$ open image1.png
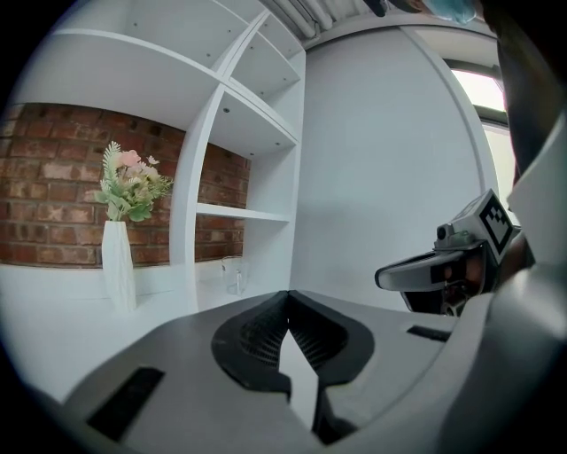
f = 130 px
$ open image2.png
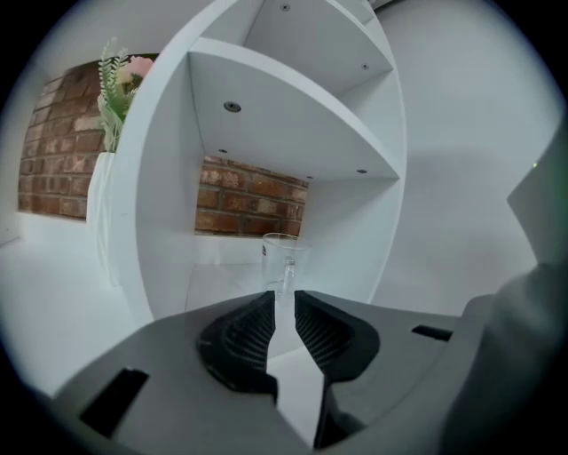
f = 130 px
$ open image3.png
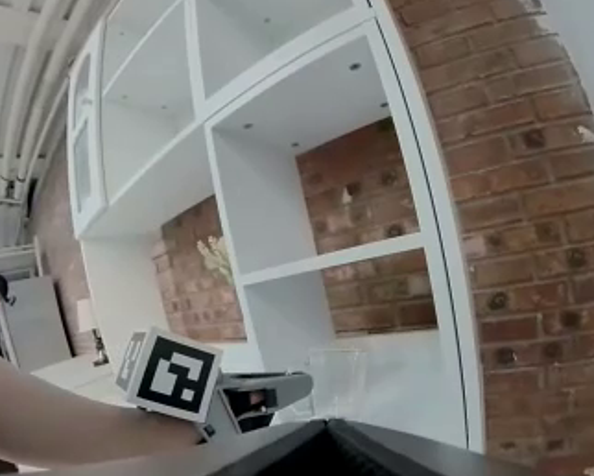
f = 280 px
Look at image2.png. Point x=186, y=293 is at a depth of 16.2 centimeters.
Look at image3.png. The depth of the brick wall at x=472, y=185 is 48.5 centimeters.
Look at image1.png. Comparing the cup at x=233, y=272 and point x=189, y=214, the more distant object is the cup at x=233, y=272.
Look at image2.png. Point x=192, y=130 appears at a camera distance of 9.6 centimeters.
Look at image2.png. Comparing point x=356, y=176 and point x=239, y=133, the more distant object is point x=356, y=176.
